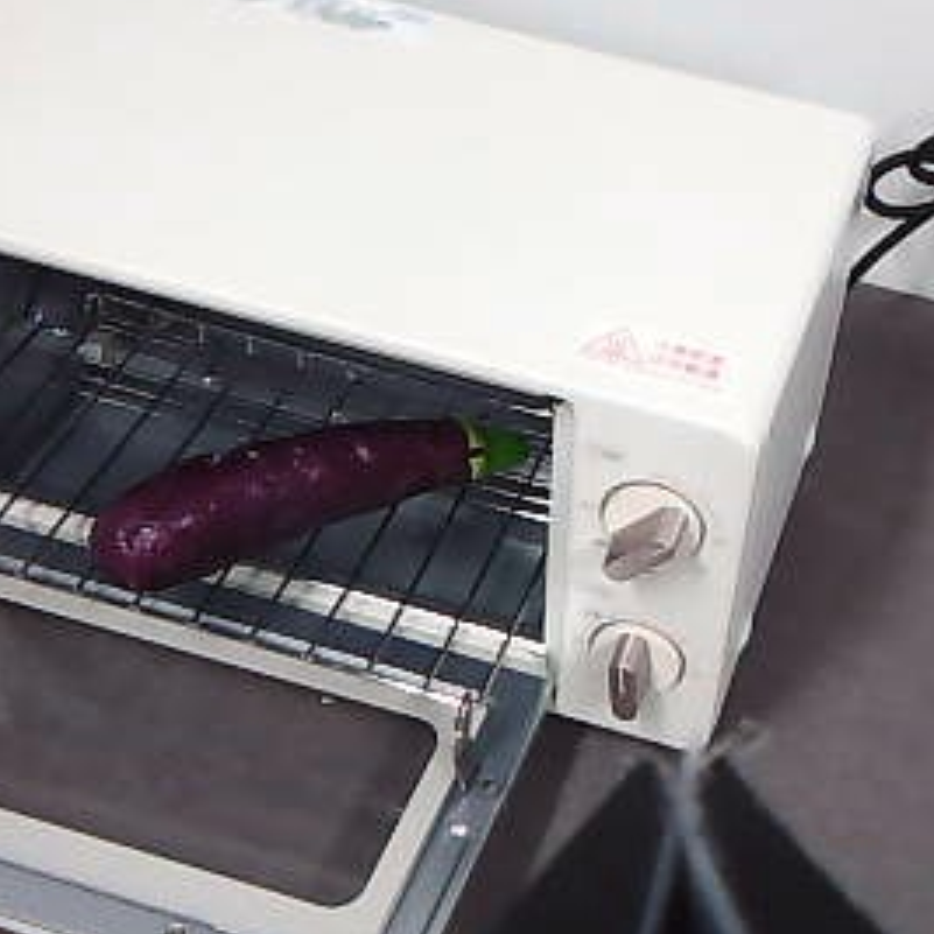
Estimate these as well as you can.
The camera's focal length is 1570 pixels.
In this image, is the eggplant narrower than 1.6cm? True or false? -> False.
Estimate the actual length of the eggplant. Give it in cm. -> Around 17.7cm.
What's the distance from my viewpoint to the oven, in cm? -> Around 59.7cm.
